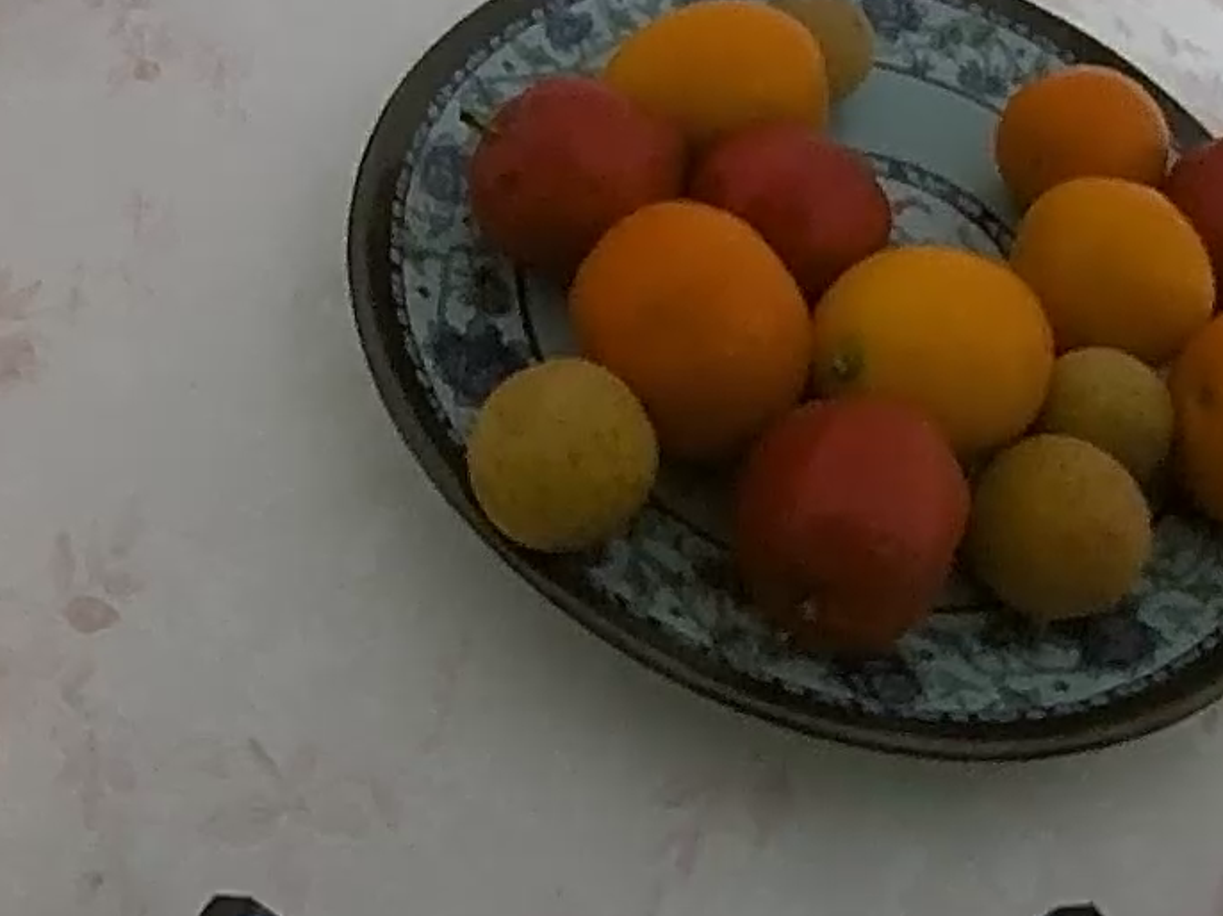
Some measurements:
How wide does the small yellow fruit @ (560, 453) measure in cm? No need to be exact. 2
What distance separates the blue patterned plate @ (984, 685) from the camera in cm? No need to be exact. 15
